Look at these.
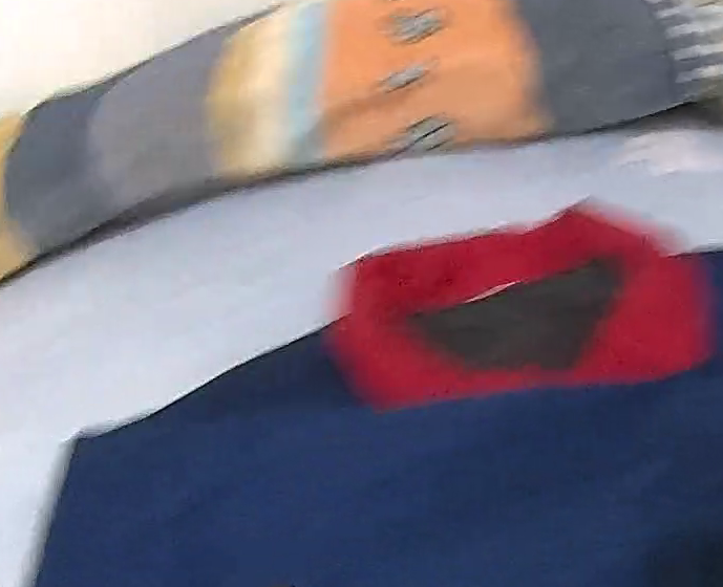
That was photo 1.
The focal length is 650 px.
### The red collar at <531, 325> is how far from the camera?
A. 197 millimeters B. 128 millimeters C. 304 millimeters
C

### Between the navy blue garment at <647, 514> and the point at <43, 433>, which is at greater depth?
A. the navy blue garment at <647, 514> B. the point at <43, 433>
B

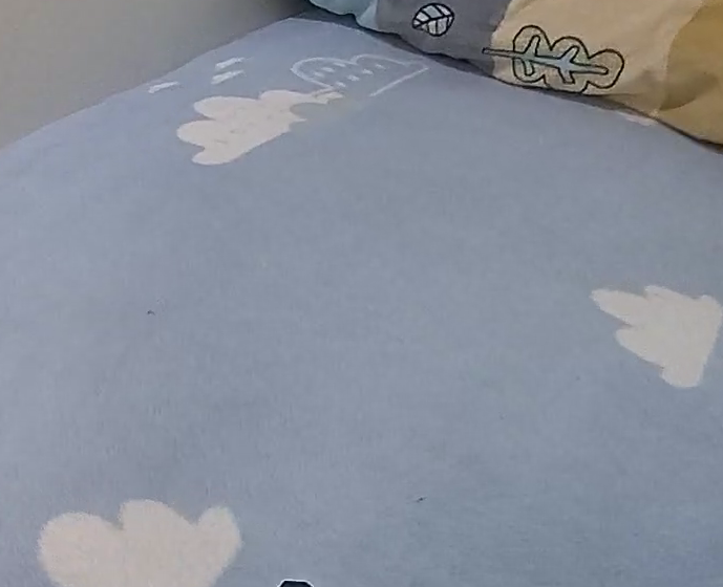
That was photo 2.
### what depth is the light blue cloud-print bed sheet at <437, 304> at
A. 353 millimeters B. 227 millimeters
A

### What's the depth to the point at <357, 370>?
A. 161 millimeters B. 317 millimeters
B

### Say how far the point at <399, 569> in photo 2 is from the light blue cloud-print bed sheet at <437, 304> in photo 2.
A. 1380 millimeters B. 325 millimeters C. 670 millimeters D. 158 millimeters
D

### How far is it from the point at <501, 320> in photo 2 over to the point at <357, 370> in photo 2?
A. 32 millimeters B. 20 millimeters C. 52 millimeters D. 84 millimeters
D

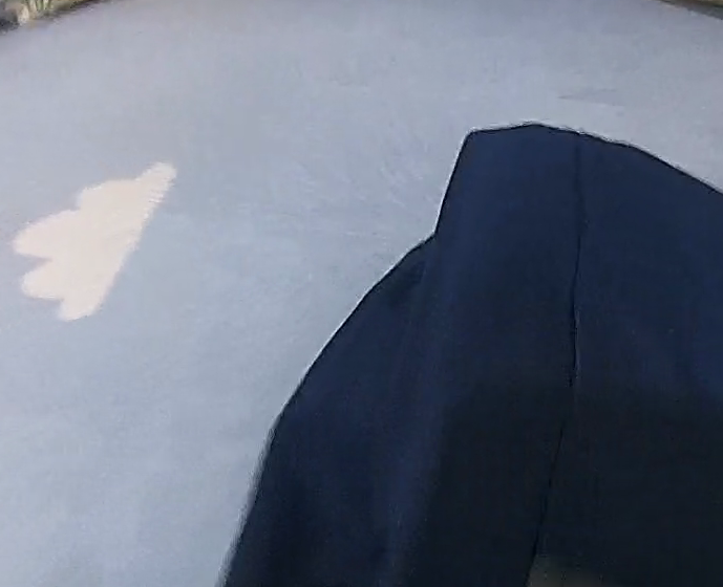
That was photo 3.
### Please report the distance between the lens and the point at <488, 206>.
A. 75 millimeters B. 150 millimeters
B

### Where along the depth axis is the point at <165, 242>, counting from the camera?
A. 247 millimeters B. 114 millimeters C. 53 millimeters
A

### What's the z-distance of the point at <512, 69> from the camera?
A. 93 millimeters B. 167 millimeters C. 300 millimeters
C

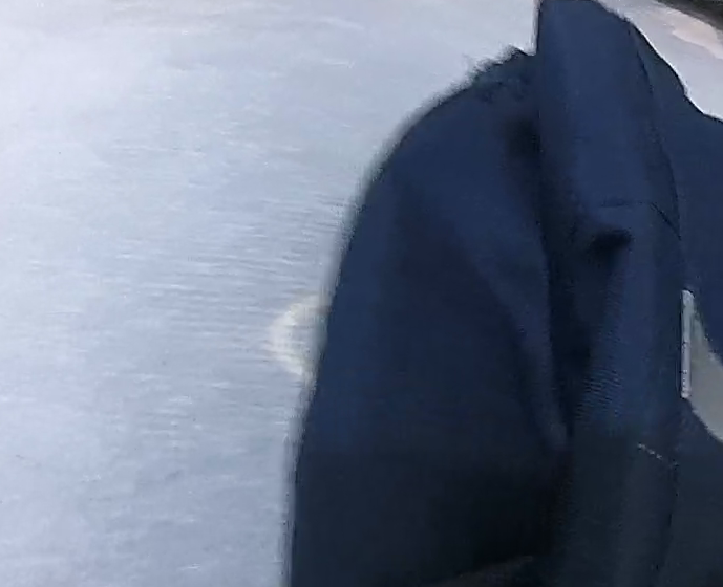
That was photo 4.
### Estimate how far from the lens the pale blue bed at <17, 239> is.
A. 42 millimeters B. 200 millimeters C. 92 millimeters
B

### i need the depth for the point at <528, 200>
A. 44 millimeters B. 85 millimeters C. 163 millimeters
C

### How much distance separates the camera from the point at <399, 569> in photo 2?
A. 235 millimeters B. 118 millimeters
A

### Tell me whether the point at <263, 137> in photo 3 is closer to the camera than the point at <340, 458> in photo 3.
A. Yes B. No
B

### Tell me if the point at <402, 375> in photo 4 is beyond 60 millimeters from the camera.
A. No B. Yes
B

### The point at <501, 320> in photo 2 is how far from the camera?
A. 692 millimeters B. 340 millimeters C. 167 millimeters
B

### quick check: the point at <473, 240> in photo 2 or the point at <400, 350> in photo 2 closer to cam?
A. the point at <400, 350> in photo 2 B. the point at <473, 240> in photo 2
A

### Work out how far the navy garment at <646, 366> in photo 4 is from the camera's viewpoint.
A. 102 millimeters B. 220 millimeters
A

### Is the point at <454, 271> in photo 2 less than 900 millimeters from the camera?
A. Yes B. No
A

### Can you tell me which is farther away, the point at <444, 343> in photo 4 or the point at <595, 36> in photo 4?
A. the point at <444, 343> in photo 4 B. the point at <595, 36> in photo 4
B

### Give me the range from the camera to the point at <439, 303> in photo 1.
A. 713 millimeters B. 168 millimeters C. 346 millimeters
C

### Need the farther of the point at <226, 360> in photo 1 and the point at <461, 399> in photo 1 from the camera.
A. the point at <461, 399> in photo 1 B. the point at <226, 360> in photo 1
B

